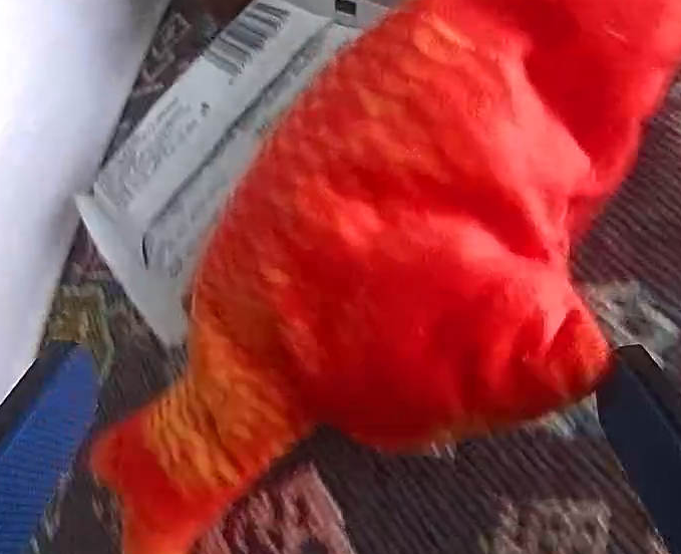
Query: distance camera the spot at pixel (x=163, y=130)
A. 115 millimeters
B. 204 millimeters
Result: B.
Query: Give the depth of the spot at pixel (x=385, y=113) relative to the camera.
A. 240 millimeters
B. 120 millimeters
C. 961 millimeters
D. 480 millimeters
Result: B.
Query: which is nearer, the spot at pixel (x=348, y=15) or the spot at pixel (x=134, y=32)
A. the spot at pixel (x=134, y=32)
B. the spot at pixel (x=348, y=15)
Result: B.
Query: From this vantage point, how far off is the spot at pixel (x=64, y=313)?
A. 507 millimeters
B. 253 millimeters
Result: B.
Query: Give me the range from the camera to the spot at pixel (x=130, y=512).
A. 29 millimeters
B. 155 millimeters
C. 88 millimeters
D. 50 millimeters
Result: B.
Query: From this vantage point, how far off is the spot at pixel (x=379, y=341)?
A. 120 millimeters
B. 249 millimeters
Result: A.
